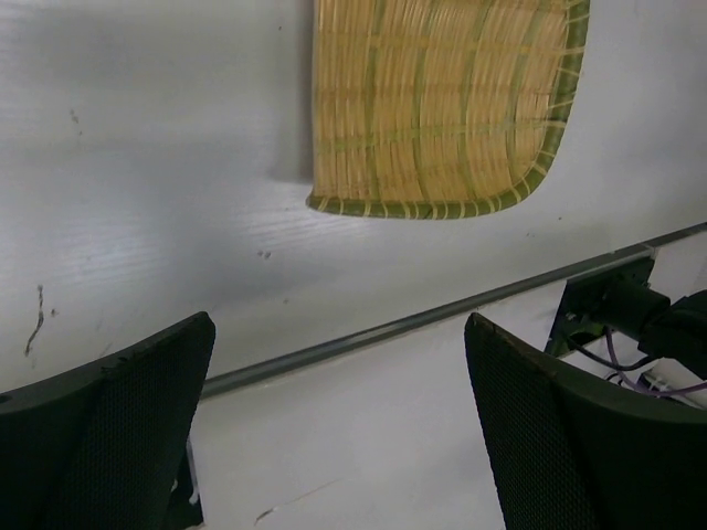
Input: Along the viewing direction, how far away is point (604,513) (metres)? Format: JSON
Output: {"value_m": 0.068}
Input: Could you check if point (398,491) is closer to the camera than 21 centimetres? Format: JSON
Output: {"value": false}
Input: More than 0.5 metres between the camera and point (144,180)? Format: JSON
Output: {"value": false}
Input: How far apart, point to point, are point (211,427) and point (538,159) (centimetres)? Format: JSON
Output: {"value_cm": 30.9}
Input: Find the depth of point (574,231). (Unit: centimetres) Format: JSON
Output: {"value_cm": 45.7}
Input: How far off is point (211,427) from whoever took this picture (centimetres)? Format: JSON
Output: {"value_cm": 29.8}
